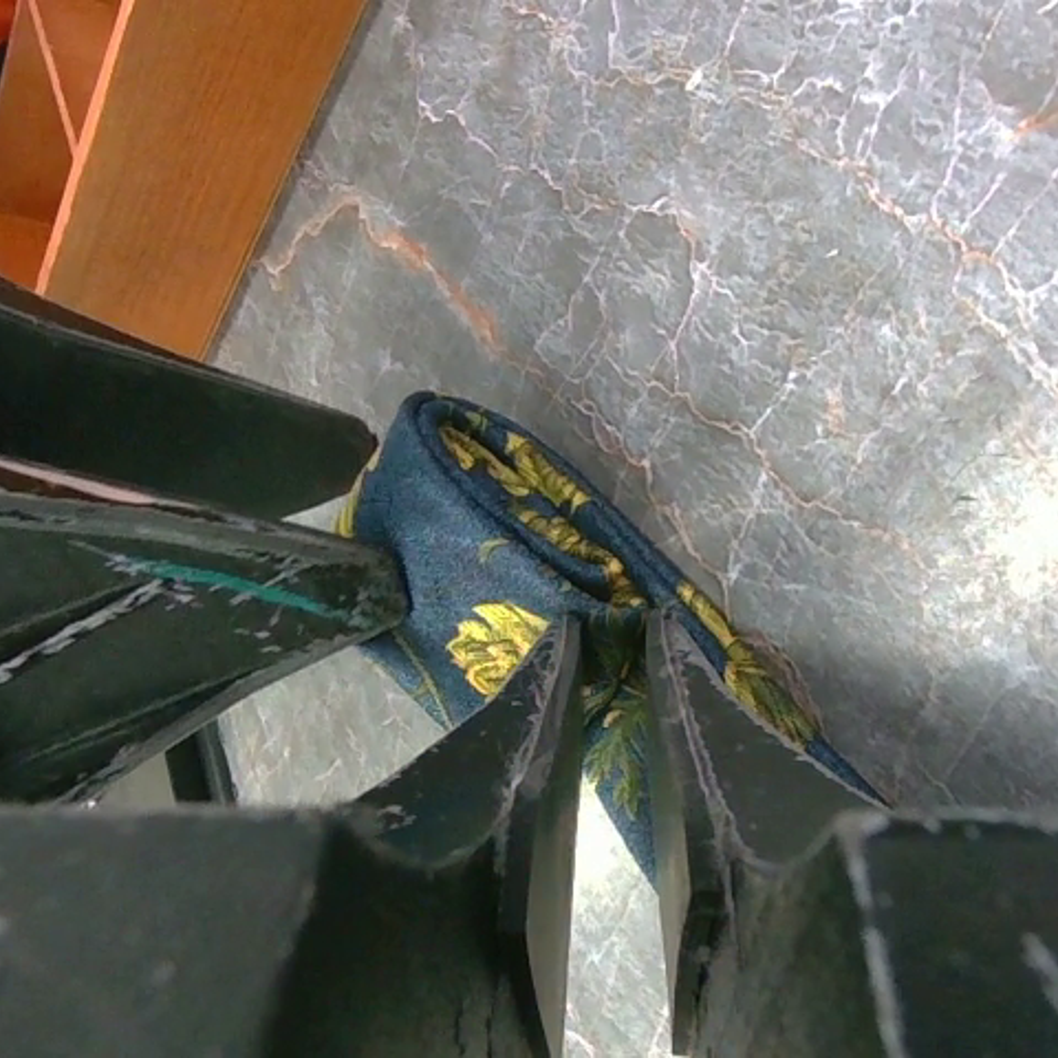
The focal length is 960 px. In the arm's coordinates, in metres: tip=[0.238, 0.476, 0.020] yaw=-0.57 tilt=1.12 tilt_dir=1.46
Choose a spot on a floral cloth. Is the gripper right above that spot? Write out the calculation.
Floral cloth: pixel (516, 549)
Where the gripper would land: (615, 639)
Offset right in the image ≈ -0.009 m
Offset up in the image ≈ 0.013 m
Image right, in the arm's axes = (cos(yaw), sin(yaw)) = (cos(-0.57), sin(-0.57)) = (0.842, -0.540)
Image up, in the arm's axes = (-sin(yaw), cos(yaw)) = (0.540, 0.842)
Move = offset right · image right + offset up · image up = -0.009 · (0.842, -0.540) + 0.013 · (0.540, 0.842) = (-0.001, 0.016) m
Target = tip + move = (0.238, 0.476) + (-0.001, 0.016) = (0.237, 0.492) m
Distance to move = √((-0.001)² + 0.016²) = 0.016 m
Lined up (within 0.02 m)? 0.016 < 0.02, so yes
